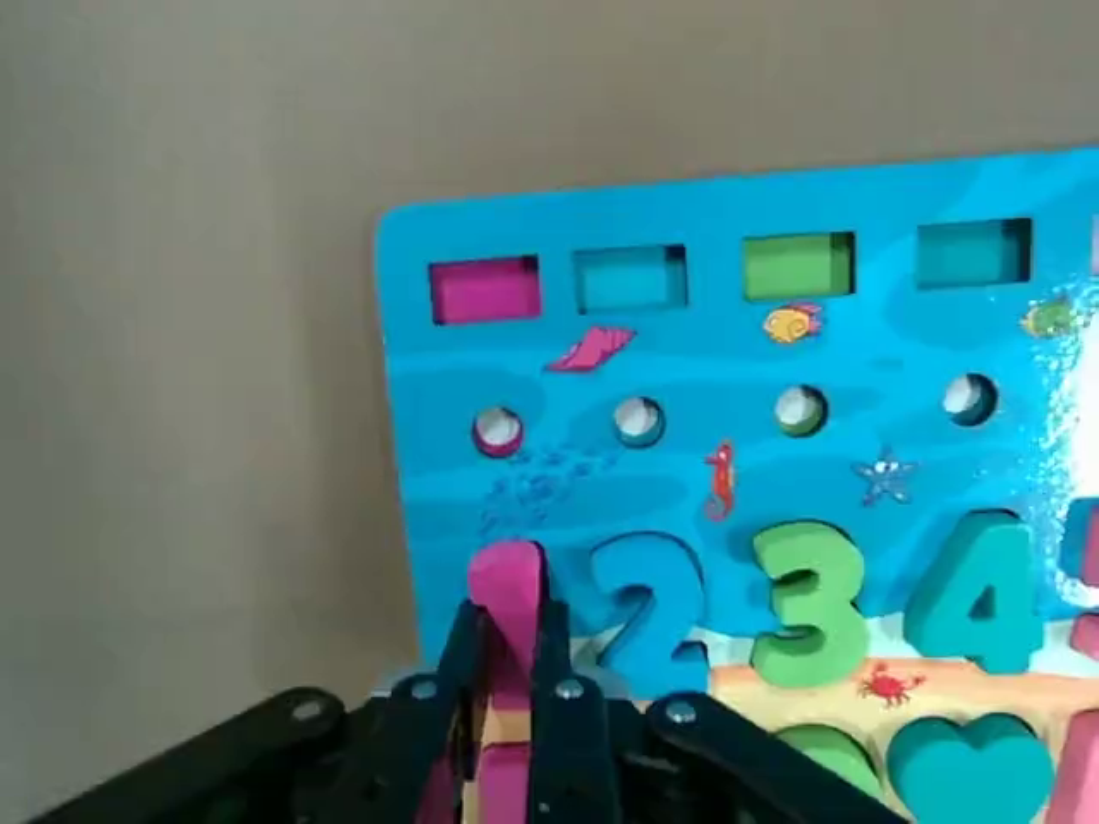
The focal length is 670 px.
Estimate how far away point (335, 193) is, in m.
0.162
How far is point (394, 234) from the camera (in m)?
0.160
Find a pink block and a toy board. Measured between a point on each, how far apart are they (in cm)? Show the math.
Pink block: at (505, 570), depth ≈ 16.1 cm
Toy board: at (780, 411), depth ≈ 16.7 cm
Offset across the image ≈ 7.9 cm
Depth offset = 16.7 − 16.1 = 0.6 cm
Straight-line distance = √(offset across the image² + depth offset²) = √(7.9² + 0.6²) = 7.9 cm
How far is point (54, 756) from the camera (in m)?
0.186
